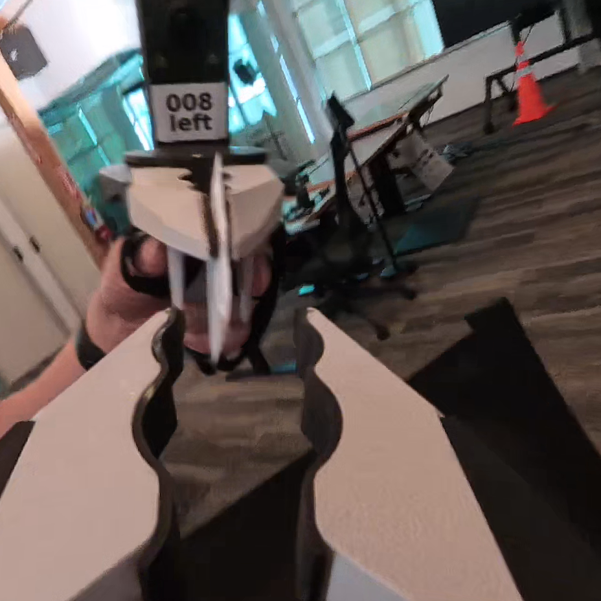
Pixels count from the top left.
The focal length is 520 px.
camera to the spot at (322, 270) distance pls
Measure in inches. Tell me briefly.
From the viewpoint of this photo, the spot at (322, 270) is 109.1 in away.

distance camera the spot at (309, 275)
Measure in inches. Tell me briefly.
Along the camera's viewing axis, the spot at (309, 275) is 111.5 in out.

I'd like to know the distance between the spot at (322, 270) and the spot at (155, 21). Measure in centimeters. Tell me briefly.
A string stretched from the spot at (322, 270) to the spot at (155, 21) would measure 251.8 cm.

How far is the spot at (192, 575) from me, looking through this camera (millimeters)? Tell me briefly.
The spot at (192, 575) has a depth from the camera of 431 mm.

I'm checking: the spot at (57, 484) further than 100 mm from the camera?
No.

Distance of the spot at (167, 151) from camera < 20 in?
Yes.

